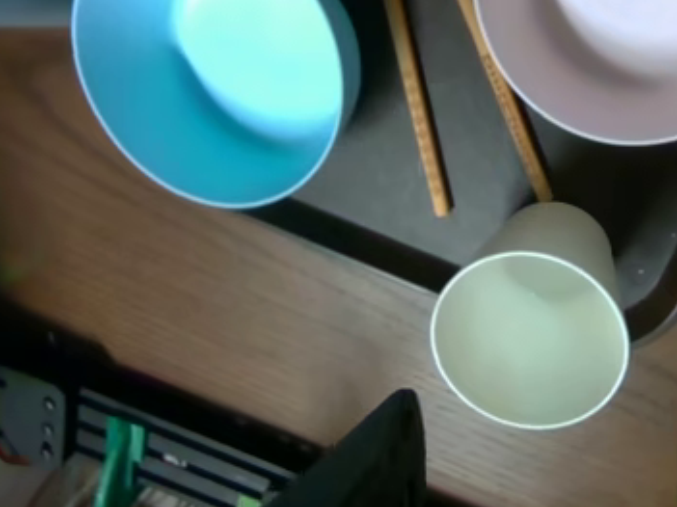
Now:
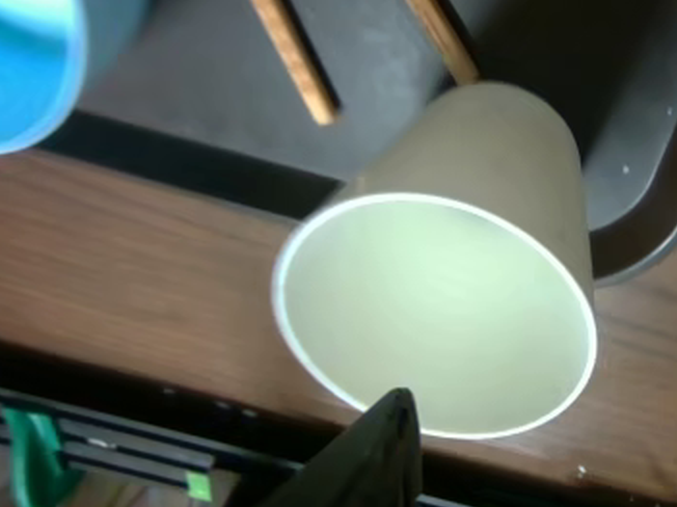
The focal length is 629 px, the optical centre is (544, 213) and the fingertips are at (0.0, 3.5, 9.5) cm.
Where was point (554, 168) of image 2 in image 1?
[602, 258]
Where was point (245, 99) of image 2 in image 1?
[386, 196]
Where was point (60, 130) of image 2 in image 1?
[276, 200]
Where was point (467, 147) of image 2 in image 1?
[558, 237]
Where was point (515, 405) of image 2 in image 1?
[564, 404]
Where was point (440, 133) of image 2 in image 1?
[539, 228]
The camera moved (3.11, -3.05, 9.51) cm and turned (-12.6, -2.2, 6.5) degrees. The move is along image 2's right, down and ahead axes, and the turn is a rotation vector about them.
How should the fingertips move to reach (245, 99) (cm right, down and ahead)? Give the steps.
Same point in image 1: (386, 196)
Lens distortion: small
Corrected for the turn = (386, 196) rotated by (12.6, 2.2, -6.5) degrees = (399, 73)
Shift in x = 399 - 245 = 154 px
Pixels from centre = 399 - 544 = -145 px
Depth = (focal length * move right - pixels from centre * move ahead) / shift = (629 * 3.11 - (-145) * 9.51) / 154 = (1956.19 - (-1378.95)) / 154 = 3335.14 / 154 = 21.7 cm
Right of the camera = (x - centre x) * depth / focal length = (245 - 544) * 21.7 / 629 = -10.3 cm
Down from the camera = (y - centre y) * depth / focal length = (99 - 213) * 21.7 / 629 = -3.9 cm
From the fingertips = (right, down, depth) - fingertips = (-10.3, -3.9, 21.7) - (0.0, 3.5, 9.5) = (-10.3, -7.4, 12.2) cm
If I closed now, would that point be between the fingertips? no
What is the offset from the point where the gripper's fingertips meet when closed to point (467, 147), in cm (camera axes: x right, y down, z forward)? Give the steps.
Same point in image 1: (558, 237)
Lens distortion: small
Corrected for the turn = (558, 237) rotated by (12.6, 2.2, -6.5) degrees = (577, 94)
Shift in x = 577 - 467 = 110 px
Pixels from centre = 577 - 544 = 33 px
Depth = (focal length * move right - pixels from centre * move ahead) / shift = (629 * 3.11 - 33 * 9.51) / 110 = (1956.19 - 313.83) / 110 = 1642.36 / 110 = 14.9 cm
Right of the camera = (x - centre x) * depth / focal length = (467 - 544) * 14.9 / 629 = -1.8 cm
Down from the camera = (y - centre y) * depth / focal length = (147 - 213) * 14.9 / 629 = -1.6 cm
From the fingertips = (right, down, depth) - fingertips = (-1.8, -1.6, 14.9) - (0.0, 3.5, 9.5) = (-1.8, -5.1, 5.4) cm
If I closed now, would that point be between the fingertips? no
